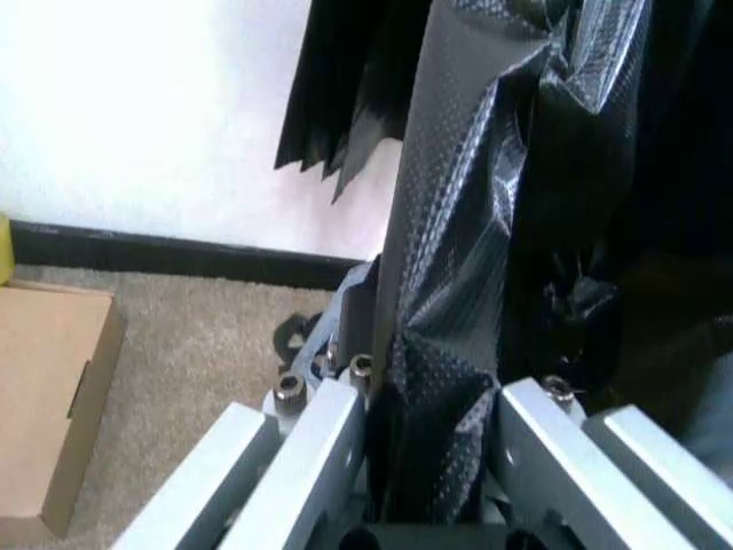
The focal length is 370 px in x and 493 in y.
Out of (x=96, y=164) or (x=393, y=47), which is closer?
(x=393, y=47)

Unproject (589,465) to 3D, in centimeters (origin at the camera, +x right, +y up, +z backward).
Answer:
(4.1, -2.5, -6.6)

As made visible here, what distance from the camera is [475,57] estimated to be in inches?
3.40

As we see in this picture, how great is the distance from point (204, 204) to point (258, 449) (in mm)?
452

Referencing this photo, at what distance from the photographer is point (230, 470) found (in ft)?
0.229

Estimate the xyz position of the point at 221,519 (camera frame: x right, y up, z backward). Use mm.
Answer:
(-26, -33, -67)

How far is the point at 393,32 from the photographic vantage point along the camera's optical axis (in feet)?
0.930

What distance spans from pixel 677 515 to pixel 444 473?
4.1 cm

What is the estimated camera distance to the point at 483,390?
0.081 metres

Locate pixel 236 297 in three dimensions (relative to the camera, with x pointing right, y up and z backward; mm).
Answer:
(-186, -21, -542)

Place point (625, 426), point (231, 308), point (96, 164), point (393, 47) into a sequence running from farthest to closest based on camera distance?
point (231, 308), point (96, 164), point (393, 47), point (625, 426)

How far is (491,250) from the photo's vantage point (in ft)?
0.279

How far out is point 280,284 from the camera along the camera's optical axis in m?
0.568

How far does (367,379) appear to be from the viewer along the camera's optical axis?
0.097 meters

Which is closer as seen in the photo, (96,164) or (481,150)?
(481,150)

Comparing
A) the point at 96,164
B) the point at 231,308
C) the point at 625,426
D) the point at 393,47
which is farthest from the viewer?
the point at 231,308

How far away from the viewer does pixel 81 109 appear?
0.389 m

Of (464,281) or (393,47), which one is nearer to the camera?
(464,281)

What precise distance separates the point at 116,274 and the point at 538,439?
1.902 feet

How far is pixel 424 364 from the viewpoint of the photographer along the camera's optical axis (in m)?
0.079

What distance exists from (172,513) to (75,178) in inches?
19.52

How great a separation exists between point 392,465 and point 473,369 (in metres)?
0.024

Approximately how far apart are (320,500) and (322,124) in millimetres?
300
